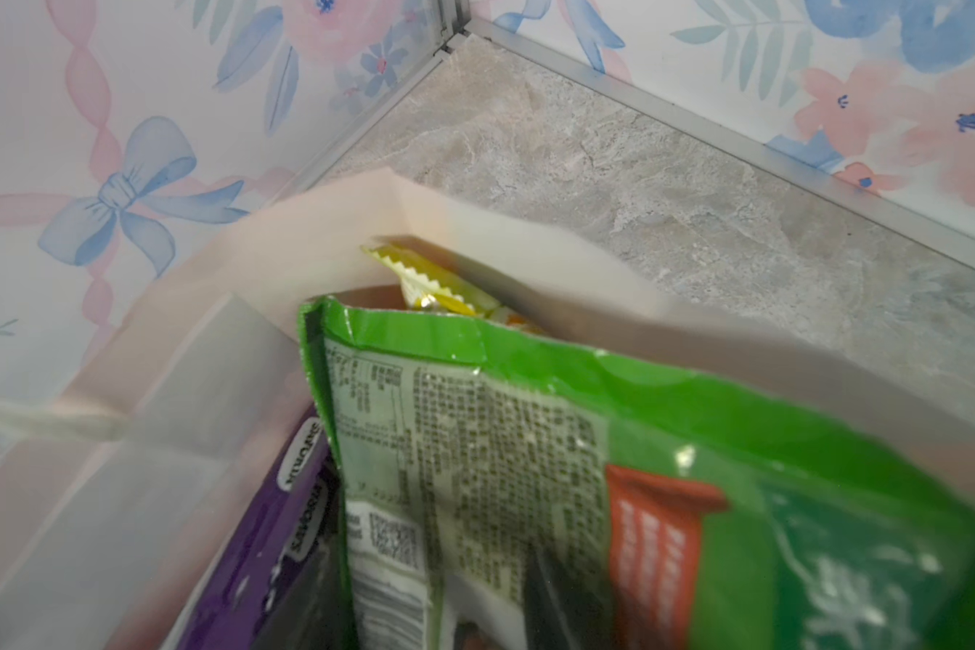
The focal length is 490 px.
<question>up or down in the cam view to aim at the crimped corner shows seen at (429, 291)</question>
<answer>up</answer>
<question>What's the approach distance from the fingertips to the crimped corner shows seen at (429, 291)?</question>
<answer>roughly 1.7 inches</answer>
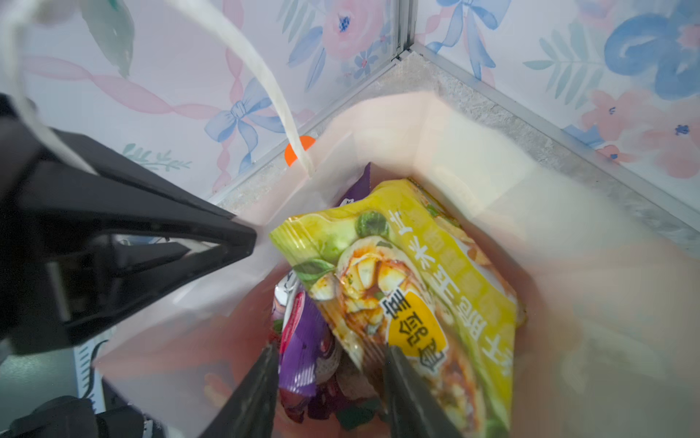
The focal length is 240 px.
<question>up or down in the cam view to aim at the yellow snack packet seen at (436, 273)</question>
<answer>up</answer>
<question>What's the approach distance from the fingertips to the purple packet seen at (303, 341)?</question>
<answer>roughly 1.0 inches</answer>
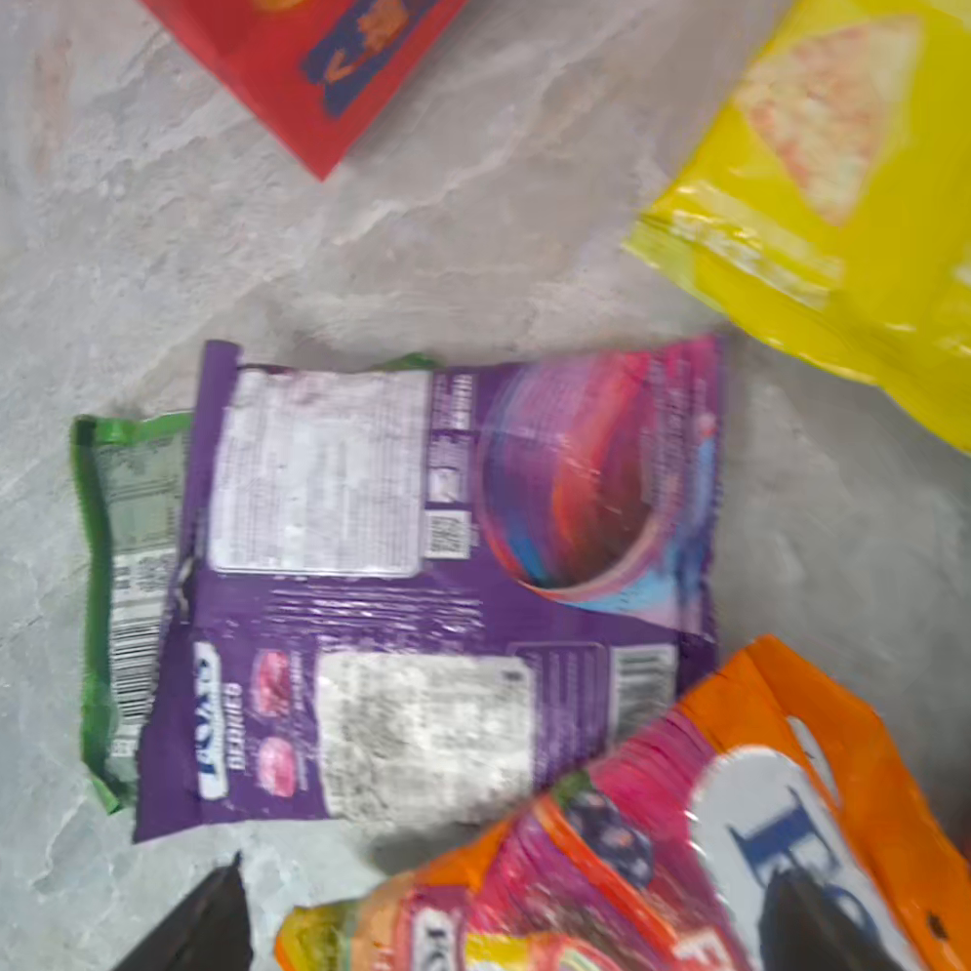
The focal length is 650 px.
<question>up or down in the cam view to aim at the orange packet seen at (735, 909)</question>
<answer>down</answer>
<question>What's the approach distance from the fingertips to the face-down purple packet seen at (432, 596)?</question>
<answer>roughly 3.6 inches</answer>
